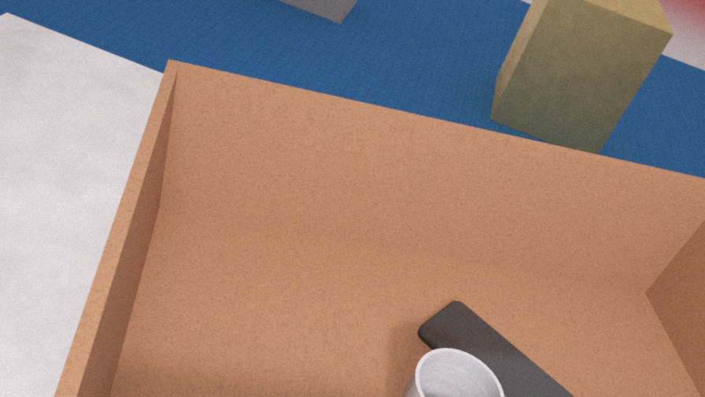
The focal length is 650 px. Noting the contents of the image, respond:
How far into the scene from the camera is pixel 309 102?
23.71 inches

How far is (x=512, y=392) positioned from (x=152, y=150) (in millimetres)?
388

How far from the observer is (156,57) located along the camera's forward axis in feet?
8.784

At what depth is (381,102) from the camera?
2.924 meters

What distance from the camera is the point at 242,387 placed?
0.540 m

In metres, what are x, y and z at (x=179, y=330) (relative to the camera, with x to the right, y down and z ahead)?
(-0.150, 0.114, 0.565)

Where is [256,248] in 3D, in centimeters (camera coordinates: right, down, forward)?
(-9.8, 5.1, 66.8)

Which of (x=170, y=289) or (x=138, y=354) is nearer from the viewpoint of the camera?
(x=138, y=354)

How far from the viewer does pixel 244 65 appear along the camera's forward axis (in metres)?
2.825

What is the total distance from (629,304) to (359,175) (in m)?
0.371

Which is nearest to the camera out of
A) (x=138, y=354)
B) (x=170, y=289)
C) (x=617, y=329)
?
(x=138, y=354)

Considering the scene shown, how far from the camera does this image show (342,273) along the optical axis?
2.216 ft

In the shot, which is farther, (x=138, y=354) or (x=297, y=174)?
(x=297, y=174)

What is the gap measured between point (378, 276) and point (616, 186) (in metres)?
0.267

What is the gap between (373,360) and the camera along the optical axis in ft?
1.969

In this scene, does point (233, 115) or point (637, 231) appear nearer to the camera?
point (233, 115)

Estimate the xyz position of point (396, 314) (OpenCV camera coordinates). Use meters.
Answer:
(0.044, 0.116, 0.653)

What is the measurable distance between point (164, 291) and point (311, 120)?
8.14 inches

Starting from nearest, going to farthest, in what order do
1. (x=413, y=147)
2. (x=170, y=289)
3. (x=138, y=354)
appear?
(x=138, y=354)
(x=170, y=289)
(x=413, y=147)

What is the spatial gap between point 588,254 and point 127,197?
53.2 centimetres

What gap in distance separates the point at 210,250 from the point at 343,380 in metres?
0.186

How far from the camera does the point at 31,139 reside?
702 mm

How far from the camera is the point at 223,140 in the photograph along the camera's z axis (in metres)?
0.623
